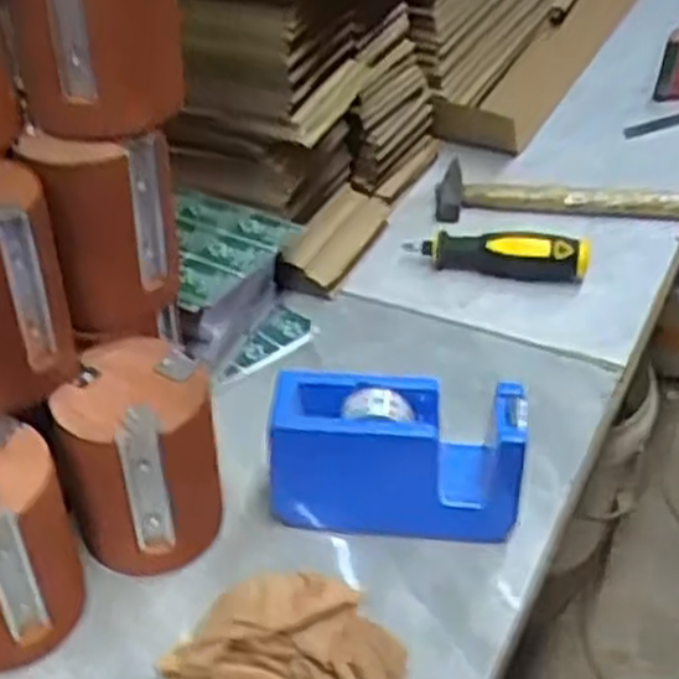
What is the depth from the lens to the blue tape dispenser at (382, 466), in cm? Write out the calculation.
Edge pixels: (268, 448), (524, 463)
Real size parallel to the image plane ≈ 13.7 cm
Size in the image = √((524 - 268)² + (463 - 448)²) = 256 px
Focal length ≈ 970 px
Distance from the camera = focal length · real size / size in the image = 970 · 13.7 / 256 = 51.9 cm
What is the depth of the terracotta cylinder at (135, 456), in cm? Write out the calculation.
Edge pixels: (135, 337), (135, 575)
Real size parallel to the image plane ≈ 12.4 cm
Size in the image = 575 - 337 = 238 px
Distance from the camera = focal length · real size / size in the image = 970 · 12.4 / 238 = 50.5 cm
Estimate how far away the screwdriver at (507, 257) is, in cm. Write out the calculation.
Edge pixels: (402, 246), (589, 258)
Real size parallel to the image plane ≈ 13.4 cm
Size in the image = √((589 - 402)² + (258 - 246)²) = 187 px
Distance from the camera = focal length · real size / size in the image = 970 · 13.4 / 187 = 69.5 cm
